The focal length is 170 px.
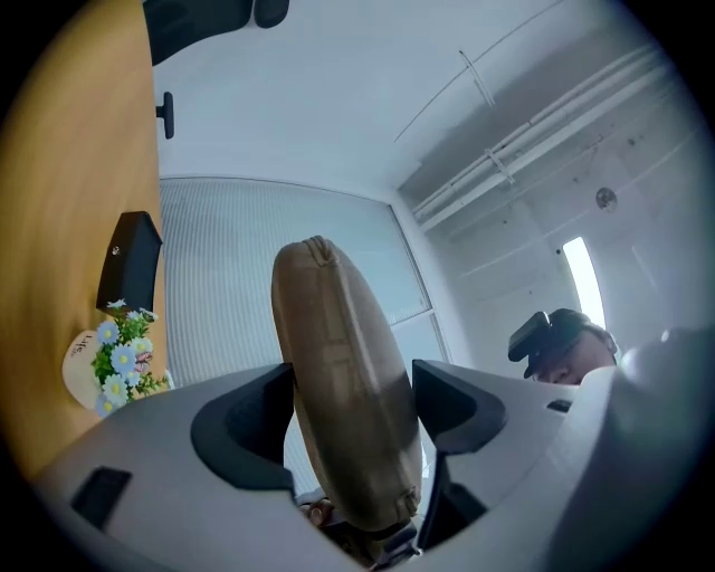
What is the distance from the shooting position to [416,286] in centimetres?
138.1

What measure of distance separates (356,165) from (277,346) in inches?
59.31

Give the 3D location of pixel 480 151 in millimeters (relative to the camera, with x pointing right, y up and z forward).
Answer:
(1560, 1637, 1497)

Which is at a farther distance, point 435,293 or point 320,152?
point 435,293

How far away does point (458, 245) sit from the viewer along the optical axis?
7.363ft

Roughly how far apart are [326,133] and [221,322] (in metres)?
1.319

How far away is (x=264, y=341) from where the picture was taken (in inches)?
26.06

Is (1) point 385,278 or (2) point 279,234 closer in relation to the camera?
(2) point 279,234

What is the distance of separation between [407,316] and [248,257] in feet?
3.529

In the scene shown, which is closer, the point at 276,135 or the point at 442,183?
the point at 276,135

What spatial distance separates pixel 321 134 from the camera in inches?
37.17

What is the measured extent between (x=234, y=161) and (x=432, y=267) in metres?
1.878

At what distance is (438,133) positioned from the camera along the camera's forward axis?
1.177 meters

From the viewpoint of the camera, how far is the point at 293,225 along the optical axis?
0.942 meters

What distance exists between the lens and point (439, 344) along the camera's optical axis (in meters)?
1.303

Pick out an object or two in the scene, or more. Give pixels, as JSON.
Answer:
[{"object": "glasses case", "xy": [341, 381]}]

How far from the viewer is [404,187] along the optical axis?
1837 mm

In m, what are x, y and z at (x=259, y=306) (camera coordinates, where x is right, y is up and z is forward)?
(-0.437, -0.112, 0.702)
